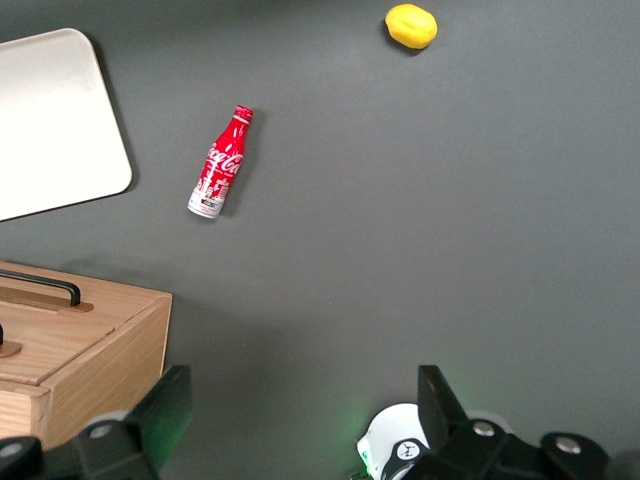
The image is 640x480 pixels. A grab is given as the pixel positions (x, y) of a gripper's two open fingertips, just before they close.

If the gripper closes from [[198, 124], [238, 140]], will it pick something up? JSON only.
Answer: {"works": false, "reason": "finger_hits_object"}

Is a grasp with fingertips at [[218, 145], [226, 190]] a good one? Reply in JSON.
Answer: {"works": false, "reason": "too_narrow"}

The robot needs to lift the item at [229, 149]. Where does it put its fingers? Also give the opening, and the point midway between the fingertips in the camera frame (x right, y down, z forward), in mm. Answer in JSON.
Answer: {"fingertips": [[205, 153], [244, 171]], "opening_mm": 71, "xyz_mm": [-167, -132, 650]}

